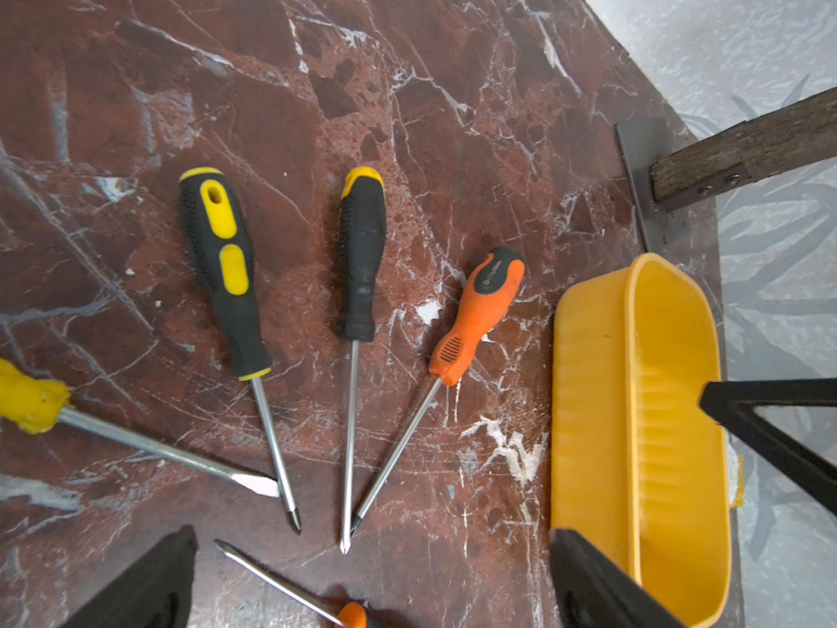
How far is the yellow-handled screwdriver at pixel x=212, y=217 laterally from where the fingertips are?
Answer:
Close to 0.062m to the left.
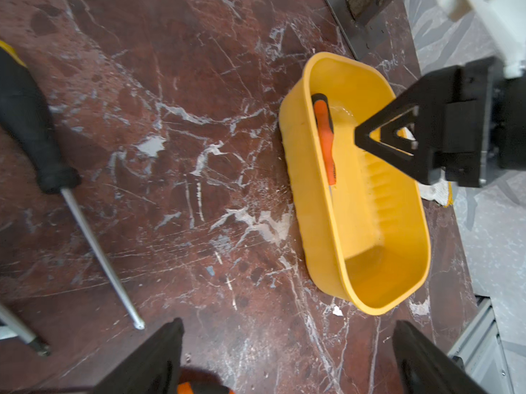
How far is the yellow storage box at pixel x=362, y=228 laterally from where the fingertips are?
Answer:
Close to 0.106m to the right.
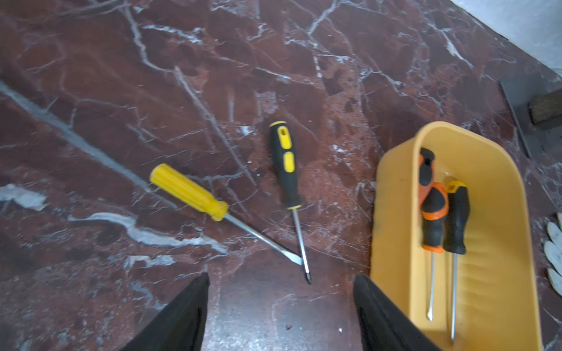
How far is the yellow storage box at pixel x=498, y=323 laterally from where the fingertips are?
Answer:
Close to 0.239m to the right.
